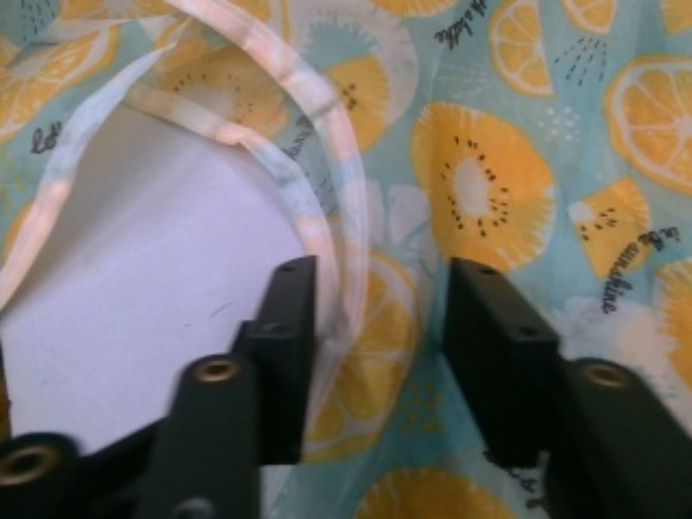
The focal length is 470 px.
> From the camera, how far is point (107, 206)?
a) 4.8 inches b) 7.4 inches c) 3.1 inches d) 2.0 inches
a
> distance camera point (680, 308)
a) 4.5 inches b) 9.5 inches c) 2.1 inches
a
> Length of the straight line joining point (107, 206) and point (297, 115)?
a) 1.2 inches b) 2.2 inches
b
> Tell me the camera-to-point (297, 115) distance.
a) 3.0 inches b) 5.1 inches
b
